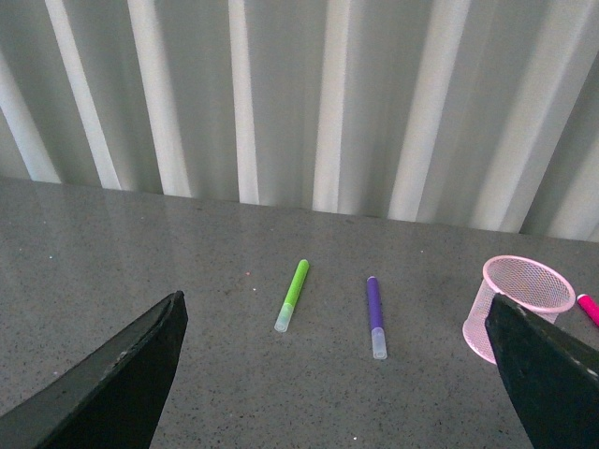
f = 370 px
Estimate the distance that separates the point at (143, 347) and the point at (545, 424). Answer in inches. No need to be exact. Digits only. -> 3
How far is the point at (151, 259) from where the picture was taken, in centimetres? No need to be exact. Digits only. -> 56
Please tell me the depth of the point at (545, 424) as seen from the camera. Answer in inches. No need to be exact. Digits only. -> 3
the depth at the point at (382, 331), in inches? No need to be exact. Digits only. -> 18
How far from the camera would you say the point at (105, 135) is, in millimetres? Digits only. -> 673
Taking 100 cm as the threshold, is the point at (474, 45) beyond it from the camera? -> No.
